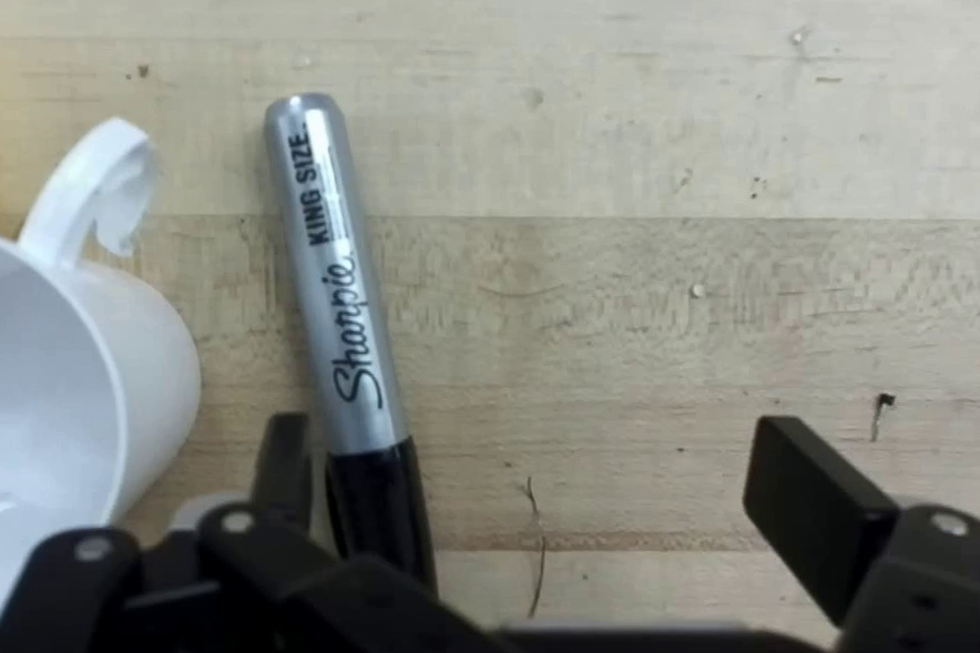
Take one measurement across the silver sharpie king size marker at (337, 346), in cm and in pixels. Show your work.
True size ≈ 1.9 cm
Opposite edges: (310, 351), (386, 338)
Size in pixels = √((386 - 310)² + (351 - 338)²) = 77 px
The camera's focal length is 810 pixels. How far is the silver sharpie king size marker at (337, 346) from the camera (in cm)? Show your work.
Distance = focal length · true size / size in pixels = 810 · 1.9 / 77 = 20.0 cm
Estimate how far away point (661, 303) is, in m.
0.223
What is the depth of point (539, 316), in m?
0.222
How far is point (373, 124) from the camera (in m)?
0.217
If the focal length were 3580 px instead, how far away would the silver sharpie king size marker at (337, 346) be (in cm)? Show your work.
Distance = focal length · true size / size in pixels = 3580 · 1.9 / 77 = 88.3 cm
